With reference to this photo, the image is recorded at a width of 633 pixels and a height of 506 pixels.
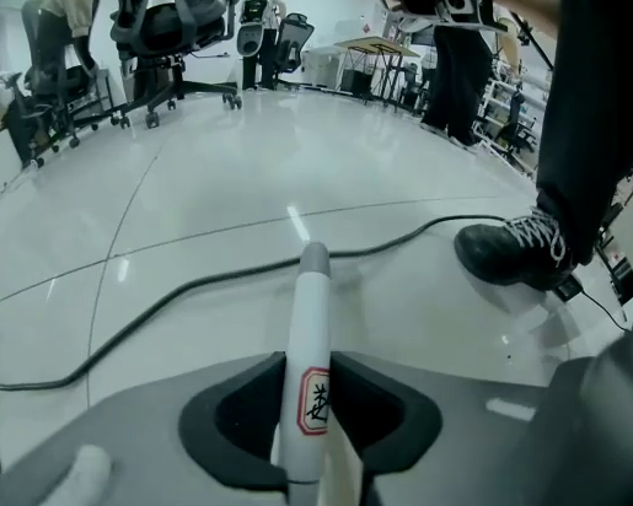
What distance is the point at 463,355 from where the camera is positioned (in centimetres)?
12.9

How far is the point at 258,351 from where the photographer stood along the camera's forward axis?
0.112 meters

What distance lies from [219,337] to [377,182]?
315mm

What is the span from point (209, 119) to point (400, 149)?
0.649m

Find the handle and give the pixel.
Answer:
(309, 323)

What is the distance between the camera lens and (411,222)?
238 mm

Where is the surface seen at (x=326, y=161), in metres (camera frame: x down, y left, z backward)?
(-0.171, -0.020, -0.331)

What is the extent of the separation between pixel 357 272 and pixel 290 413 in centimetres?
12.5

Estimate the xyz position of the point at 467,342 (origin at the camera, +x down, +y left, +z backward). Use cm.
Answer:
(8.1, -14.3, -13.8)

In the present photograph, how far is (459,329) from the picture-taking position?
14.5cm

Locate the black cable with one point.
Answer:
[215, 279]

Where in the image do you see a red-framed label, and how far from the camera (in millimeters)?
(315, 399), 77 millimeters

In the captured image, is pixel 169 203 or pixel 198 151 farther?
pixel 198 151

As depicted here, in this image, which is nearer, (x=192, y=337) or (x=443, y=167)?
(x=192, y=337)

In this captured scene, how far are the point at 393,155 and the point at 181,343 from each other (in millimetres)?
549

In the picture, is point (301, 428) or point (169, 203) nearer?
point (301, 428)

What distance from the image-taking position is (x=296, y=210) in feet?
0.712

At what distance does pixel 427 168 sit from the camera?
0.422 metres

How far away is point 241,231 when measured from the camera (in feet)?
0.599

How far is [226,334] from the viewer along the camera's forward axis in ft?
0.377
